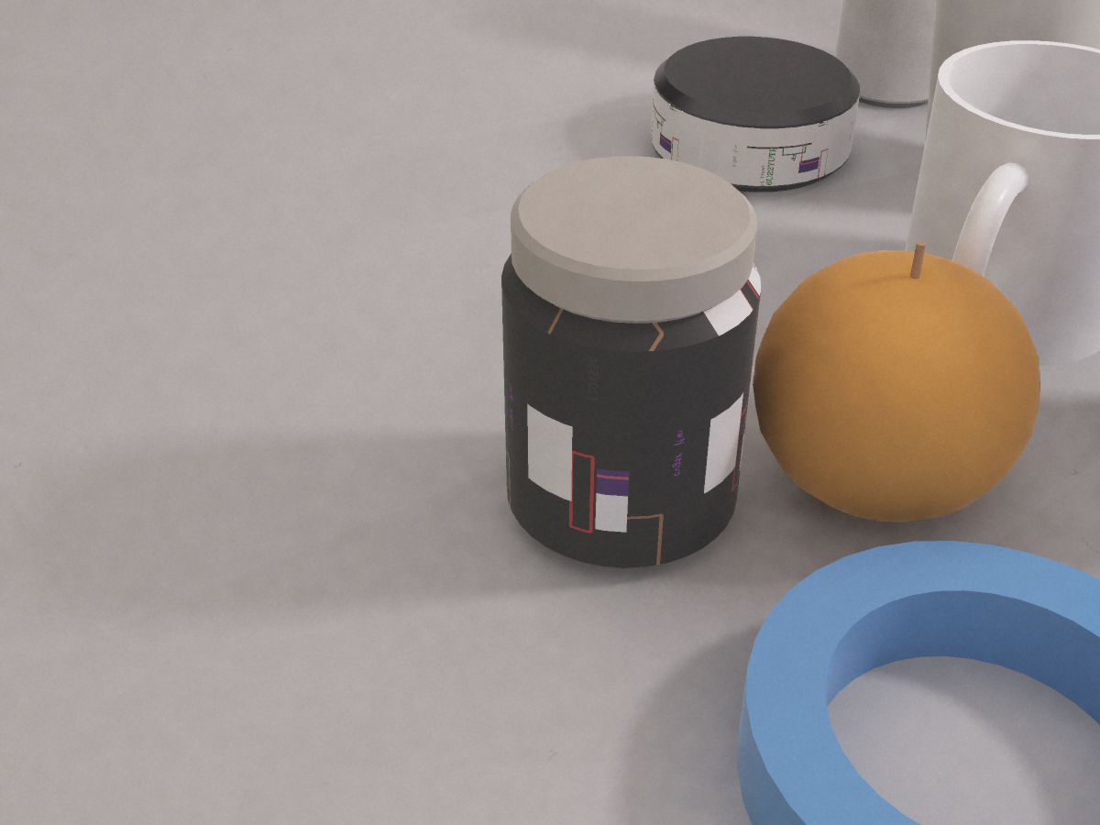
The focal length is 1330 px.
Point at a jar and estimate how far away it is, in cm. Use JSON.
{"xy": [628, 357], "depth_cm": 31.8}
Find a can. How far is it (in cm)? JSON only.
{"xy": [755, 111], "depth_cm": 52.1}
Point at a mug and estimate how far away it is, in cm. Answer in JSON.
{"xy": [1023, 174], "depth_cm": 40.2}
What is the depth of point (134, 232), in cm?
51.5
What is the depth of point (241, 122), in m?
0.592
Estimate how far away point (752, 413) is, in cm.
42.5
